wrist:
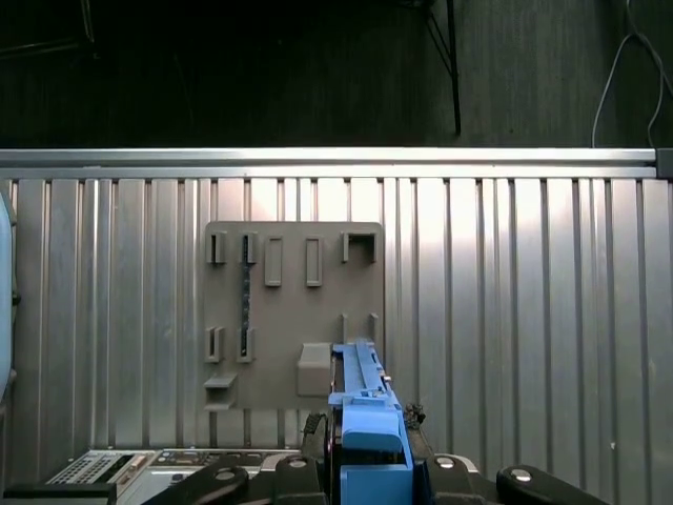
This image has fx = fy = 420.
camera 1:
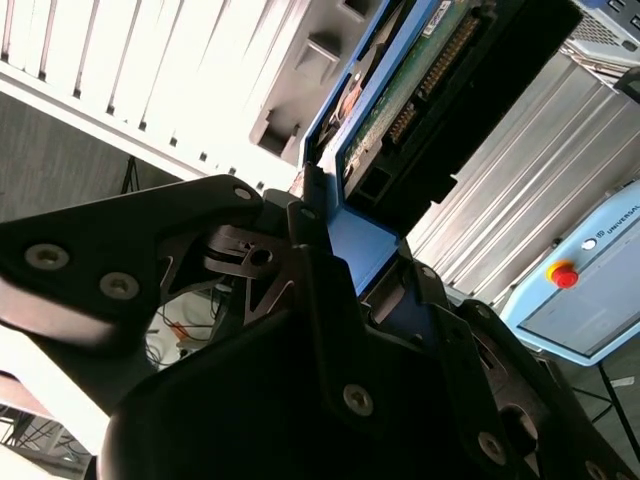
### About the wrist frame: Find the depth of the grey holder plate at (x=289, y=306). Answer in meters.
Somewhere near 0.478 meters.

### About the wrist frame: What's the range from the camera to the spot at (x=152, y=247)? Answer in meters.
About 0.488 meters.

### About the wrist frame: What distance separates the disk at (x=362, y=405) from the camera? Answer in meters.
0.141 meters from the camera.

